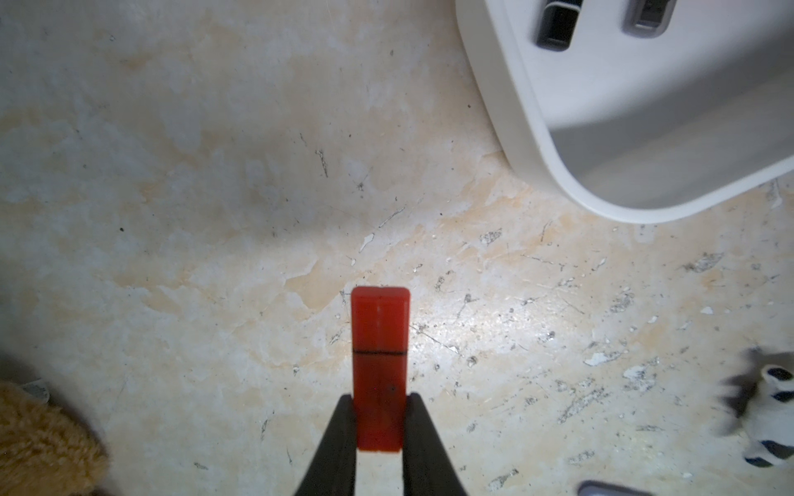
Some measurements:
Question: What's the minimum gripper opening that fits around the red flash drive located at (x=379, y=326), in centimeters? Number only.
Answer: 1.5

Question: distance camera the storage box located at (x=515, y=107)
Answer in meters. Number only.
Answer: 0.113

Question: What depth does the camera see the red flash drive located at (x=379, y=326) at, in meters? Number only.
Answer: 0.078

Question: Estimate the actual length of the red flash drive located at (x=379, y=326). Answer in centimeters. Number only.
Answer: 4.7

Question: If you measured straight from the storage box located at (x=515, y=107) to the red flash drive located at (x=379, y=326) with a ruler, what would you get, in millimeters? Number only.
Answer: 98

